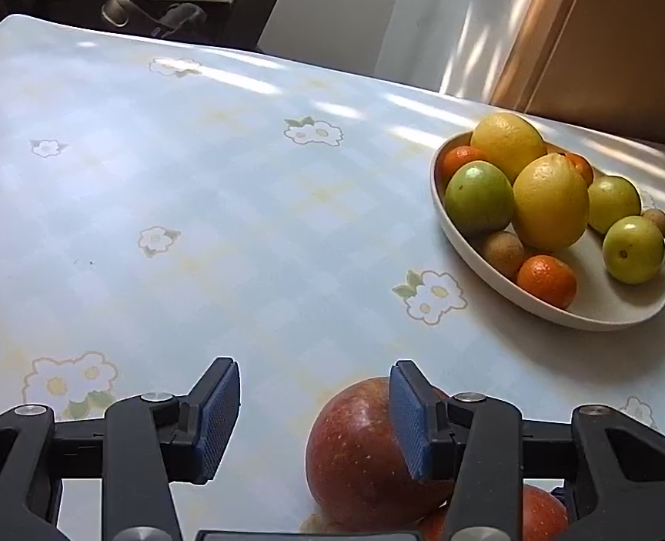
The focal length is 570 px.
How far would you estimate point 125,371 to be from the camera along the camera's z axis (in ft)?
0.838

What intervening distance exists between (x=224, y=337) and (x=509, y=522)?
231 millimetres

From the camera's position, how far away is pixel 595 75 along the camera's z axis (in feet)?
1.829

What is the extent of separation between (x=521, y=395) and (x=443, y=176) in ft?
0.535

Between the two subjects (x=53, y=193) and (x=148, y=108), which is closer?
(x=53, y=193)

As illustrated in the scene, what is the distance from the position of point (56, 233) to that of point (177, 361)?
4.26 inches

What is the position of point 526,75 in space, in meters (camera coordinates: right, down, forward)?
(0.210, -0.206, 0.568)

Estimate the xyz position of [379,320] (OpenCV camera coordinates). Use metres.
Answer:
(0.026, 0.027, 0.315)

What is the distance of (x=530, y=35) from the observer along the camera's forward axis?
1.818ft

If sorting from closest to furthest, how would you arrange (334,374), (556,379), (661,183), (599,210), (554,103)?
1. (334,374)
2. (556,379)
3. (599,210)
4. (661,183)
5. (554,103)

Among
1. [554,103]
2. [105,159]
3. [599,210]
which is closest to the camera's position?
[105,159]

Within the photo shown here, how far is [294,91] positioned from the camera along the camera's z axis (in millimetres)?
463

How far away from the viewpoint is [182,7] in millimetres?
653

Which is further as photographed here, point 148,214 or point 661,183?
point 661,183

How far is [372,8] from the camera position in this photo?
1081mm

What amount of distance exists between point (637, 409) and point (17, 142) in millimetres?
437

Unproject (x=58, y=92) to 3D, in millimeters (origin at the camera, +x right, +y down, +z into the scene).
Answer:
(-209, -135, 390)

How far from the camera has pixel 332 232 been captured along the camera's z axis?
1.161 ft

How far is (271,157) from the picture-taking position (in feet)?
1.287

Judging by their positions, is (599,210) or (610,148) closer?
(599,210)

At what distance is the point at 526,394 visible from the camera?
0.992 feet

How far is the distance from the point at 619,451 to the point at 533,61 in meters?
0.554

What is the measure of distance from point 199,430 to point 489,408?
0.176 feet
